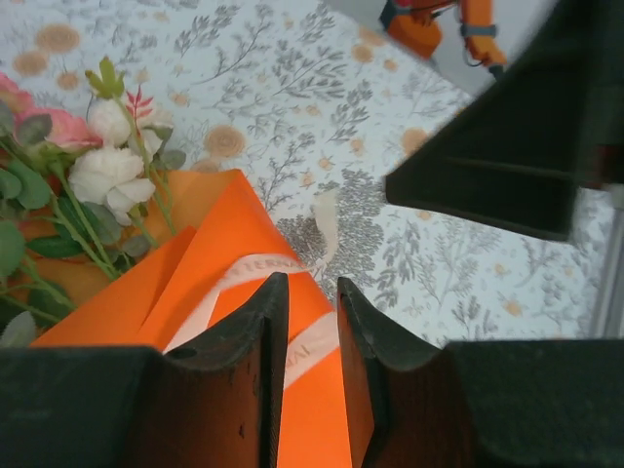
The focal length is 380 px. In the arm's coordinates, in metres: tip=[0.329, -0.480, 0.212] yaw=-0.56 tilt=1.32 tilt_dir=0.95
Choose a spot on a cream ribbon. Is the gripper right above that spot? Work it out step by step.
Cream ribbon: at (317, 340)
Where the gripper would land: (266, 352)
Offset right in the image ≈ 0.033 m
Offset up in the image ≈ 0.003 m
Image right, in the arm's axes = (cos(yaw), sin(yaw)) = (cos(-0.56), sin(-0.56)) = (0.847, -0.531)
Image up, in the arm's axes = (-sin(yaw), cos(yaw)) = (0.531, 0.847)
Move = offset right × image right + offset up × image up = 0.033 × (0.847, -0.531) + 0.003 × (0.531, 0.847) = (0.030, -0.015) m
Target = tip + move = (0.329, -0.480) + (0.030, -0.015) = (0.359, -0.495) m
Distance to move = √(0.030² + (-0.015)²) = 0.034 m
Lined up (within 0.02 m)? 0.034 ≥ 0.02, so no
